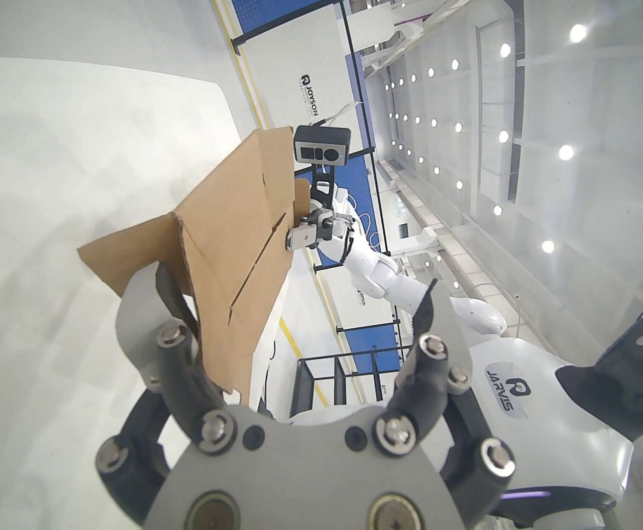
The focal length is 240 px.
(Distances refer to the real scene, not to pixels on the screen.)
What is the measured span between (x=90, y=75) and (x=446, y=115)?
633.0cm

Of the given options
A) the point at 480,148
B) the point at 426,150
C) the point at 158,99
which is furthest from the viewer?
the point at 426,150

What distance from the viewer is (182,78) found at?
16.61 inches

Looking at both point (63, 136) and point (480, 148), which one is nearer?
point (63, 136)

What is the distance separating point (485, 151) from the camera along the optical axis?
4.171m

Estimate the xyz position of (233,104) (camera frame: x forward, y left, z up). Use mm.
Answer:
(2089, 659, 1474)

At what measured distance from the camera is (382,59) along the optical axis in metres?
5.035

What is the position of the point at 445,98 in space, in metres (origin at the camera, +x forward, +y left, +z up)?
(4.698, -2.837, 3.504)

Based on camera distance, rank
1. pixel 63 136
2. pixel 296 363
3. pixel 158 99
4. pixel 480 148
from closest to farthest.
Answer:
pixel 63 136, pixel 158 99, pixel 296 363, pixel 480 148

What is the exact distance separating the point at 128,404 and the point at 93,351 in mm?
67

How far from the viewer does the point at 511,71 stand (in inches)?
124.68

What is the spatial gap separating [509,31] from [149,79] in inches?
199.28

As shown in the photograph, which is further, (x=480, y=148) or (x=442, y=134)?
(x=442, y=134)

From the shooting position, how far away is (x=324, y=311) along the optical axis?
3705mm

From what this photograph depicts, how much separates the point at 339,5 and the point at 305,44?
1.489 ft

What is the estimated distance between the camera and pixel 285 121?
8.782 ft

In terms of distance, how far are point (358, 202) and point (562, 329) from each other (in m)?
3.715

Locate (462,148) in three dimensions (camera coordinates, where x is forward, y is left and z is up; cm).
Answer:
(469.0, -314.1, 243.2)

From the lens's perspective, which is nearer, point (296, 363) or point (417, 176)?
point (296, 363)

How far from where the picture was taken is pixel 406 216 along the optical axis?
20.633ft

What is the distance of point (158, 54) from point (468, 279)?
19.055 ft

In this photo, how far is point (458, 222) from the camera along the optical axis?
5.462m

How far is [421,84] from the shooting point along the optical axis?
5225 mm
